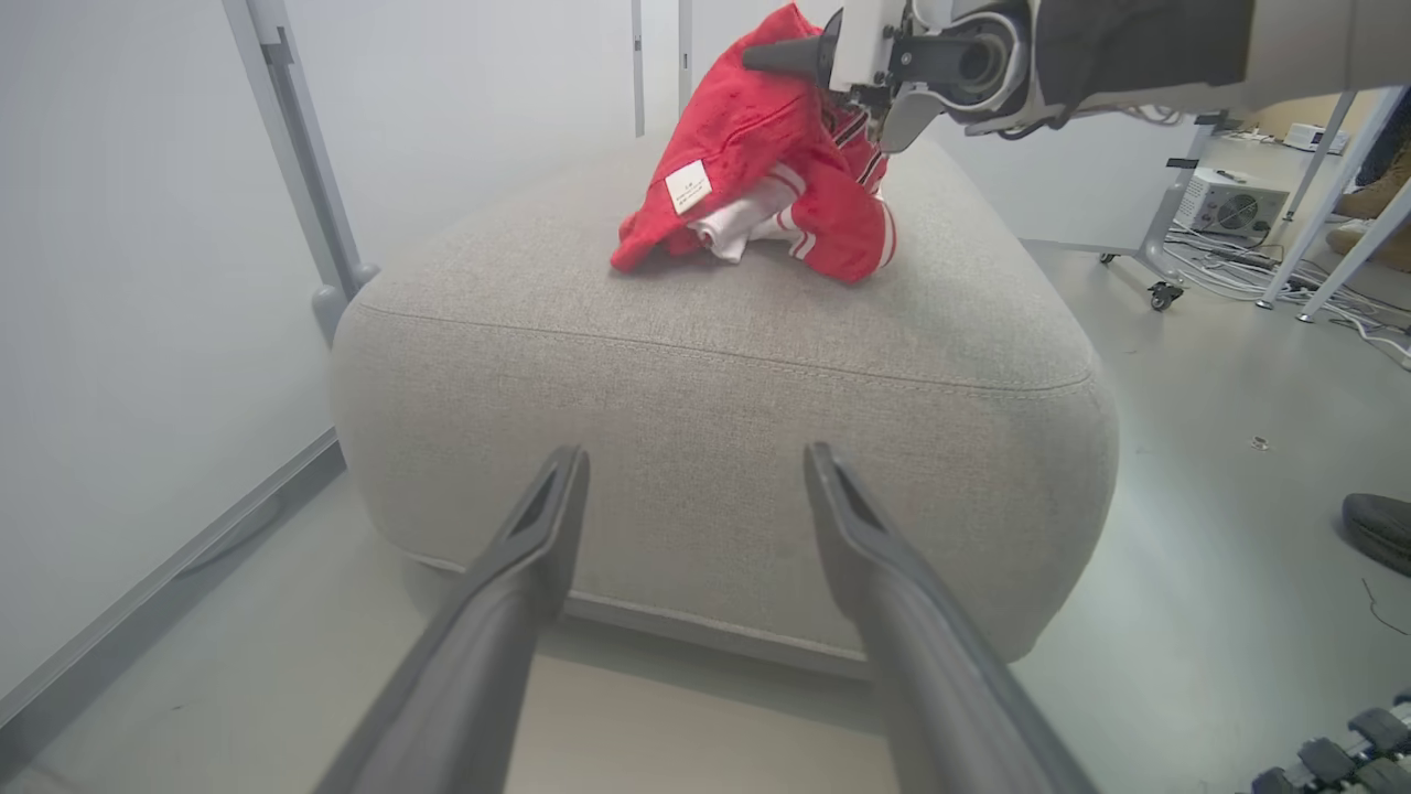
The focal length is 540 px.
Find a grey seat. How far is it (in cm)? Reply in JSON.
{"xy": [718, 364], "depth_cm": 31.4}
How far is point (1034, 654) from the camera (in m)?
0.522
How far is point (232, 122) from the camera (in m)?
0.495
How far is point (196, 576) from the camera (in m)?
0.573
